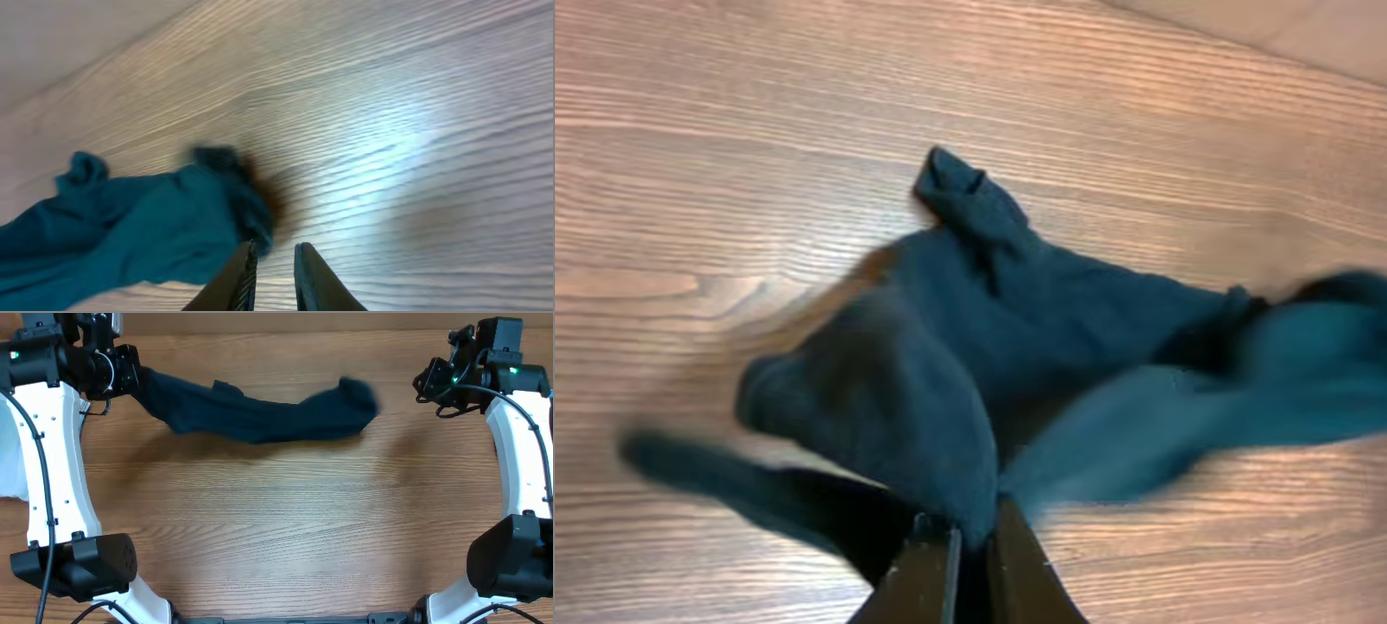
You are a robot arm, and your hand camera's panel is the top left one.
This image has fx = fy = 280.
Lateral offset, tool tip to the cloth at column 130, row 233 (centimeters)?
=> Left 18.9 centimeters
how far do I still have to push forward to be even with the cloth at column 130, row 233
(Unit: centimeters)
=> 21.4 centimeters
